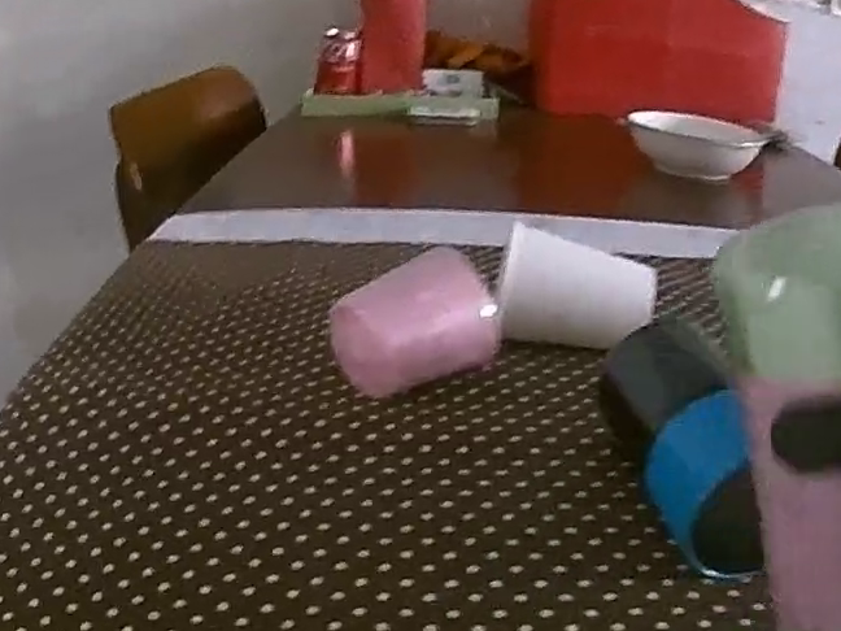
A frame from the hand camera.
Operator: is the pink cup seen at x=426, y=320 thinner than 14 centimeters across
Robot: yes
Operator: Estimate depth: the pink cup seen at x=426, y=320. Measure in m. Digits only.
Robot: 0.402
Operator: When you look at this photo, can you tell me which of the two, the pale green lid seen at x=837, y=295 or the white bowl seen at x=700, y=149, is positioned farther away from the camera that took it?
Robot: white bowl
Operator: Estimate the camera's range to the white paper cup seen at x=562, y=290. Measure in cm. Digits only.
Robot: 45.0
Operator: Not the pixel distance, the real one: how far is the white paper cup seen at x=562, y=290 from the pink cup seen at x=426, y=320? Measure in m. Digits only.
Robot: 0.092
